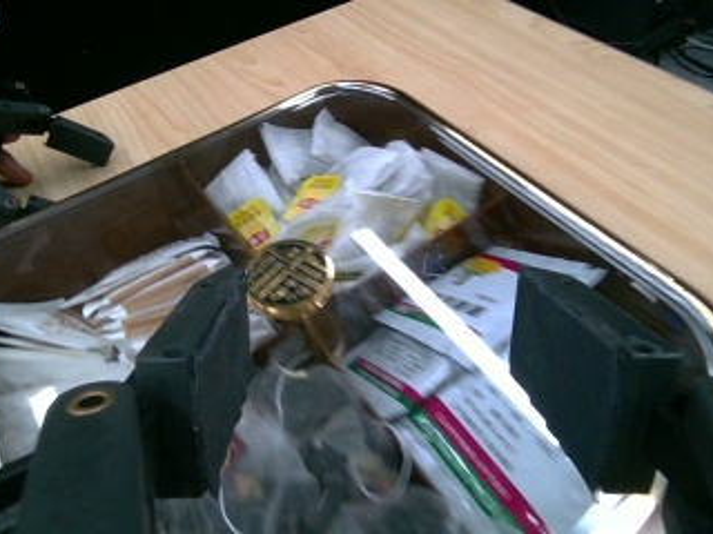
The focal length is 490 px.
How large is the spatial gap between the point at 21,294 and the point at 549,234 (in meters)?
0.261

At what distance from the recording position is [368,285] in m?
0.213

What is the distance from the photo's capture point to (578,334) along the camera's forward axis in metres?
0.081

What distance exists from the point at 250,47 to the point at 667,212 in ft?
1.195

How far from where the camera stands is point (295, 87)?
40.0 centimetres

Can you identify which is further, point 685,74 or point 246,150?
point 685,74

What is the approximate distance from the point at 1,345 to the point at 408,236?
0.605ft

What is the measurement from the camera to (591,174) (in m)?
0.324

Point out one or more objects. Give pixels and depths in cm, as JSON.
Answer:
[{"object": "brass knob", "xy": [288, 279], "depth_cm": 17.4}]

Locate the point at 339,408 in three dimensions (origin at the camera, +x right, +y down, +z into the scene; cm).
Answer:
(-0.6, 5.0, 17.0)

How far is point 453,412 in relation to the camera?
0.177 meters

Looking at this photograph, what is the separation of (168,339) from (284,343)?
0.397 feet

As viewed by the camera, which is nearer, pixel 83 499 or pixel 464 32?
pixel 83 499

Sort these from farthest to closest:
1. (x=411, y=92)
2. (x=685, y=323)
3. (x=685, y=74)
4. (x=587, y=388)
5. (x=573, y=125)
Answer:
(x=685, y=74) → (x=411, y=92) → (x=573, y=125) → (x=685, y=323) → (x=587, y=388)

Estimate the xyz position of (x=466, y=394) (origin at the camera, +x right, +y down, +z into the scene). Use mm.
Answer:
(40, 47, 180)

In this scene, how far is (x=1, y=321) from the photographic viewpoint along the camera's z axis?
0.216 meters

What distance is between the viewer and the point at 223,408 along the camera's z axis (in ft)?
0.265

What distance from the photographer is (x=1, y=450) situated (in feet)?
0.556
